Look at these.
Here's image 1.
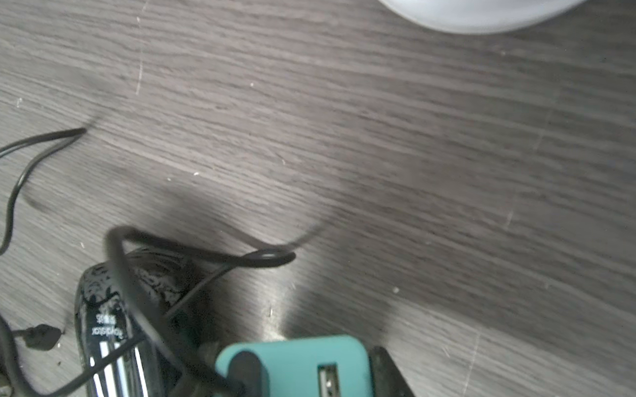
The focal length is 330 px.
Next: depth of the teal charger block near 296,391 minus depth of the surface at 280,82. -3.6 cm.
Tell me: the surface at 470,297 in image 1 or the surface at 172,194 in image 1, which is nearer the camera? The surface at 470,297 in image 1.
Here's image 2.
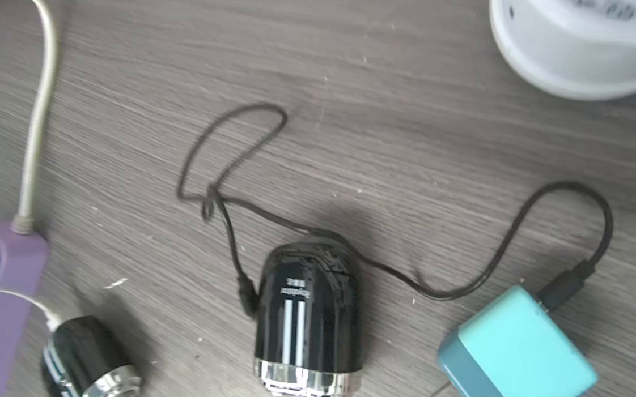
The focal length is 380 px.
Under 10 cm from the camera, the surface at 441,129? No.
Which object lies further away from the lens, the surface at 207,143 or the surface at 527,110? The surface at 207,143.
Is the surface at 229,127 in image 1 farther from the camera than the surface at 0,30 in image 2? No.
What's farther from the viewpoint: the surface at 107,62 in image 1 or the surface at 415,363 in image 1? The surface at 107,62 in image 1.
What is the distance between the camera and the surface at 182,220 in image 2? 26.0 cm.
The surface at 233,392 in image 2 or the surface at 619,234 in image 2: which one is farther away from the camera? The surface at 233,392 in image 2.
